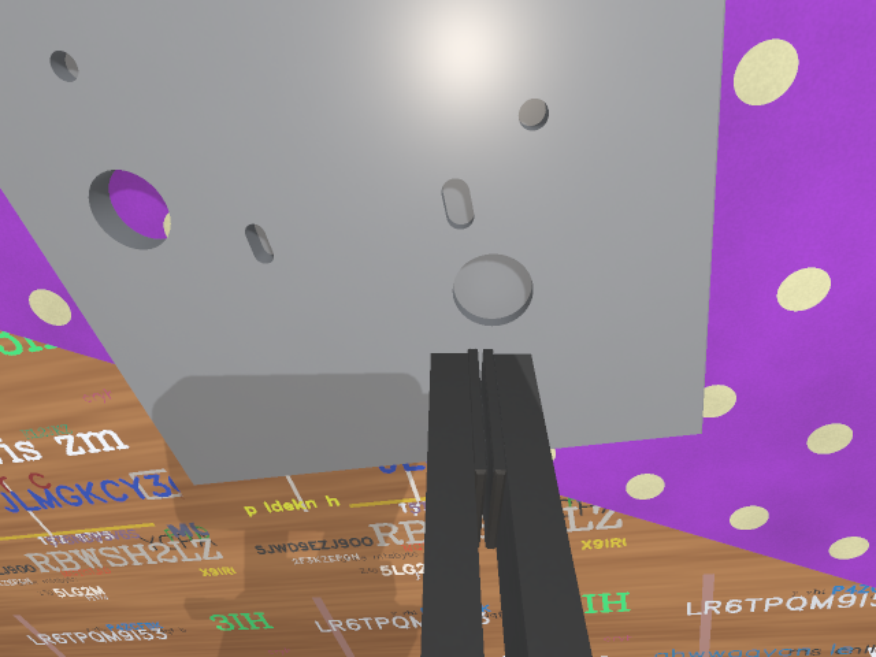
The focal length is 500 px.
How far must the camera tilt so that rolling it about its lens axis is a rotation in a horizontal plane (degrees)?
31°

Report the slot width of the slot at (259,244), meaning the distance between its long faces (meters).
0.006 m

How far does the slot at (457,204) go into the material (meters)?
0.004 m

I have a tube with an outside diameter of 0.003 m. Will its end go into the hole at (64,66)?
Yep

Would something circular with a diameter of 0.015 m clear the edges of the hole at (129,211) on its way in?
Yep

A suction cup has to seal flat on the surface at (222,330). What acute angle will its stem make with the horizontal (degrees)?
90°

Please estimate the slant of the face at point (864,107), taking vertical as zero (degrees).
90°

